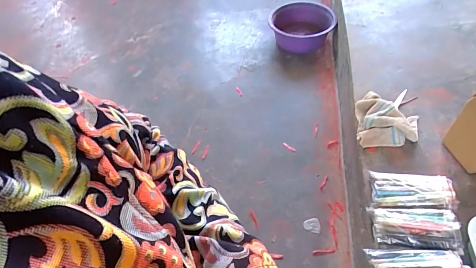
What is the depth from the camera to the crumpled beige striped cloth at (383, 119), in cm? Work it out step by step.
Edges: (356, 117), (419, 117)
Physical size across the line of sight ≈ 16.6 cm
Apparent size = 419 - 356 = 63 px
Focal length ≈ 300 px
Distance from the camera = focal length · physical size / apparent size = 300 · 16.6 / 63 = 79.0 cm
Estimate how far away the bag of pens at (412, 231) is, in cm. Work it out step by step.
Edges: (372, 221), (461, 233)
Physical size across the line of sight ≈ 18.1 cm
Apparent size = √((461 - 372)² + (233 - 221)²) = 90 px
Distance from the camera = focal length · physical size / apparent size = 300 · 18.1 / 90 = 60.3 cm
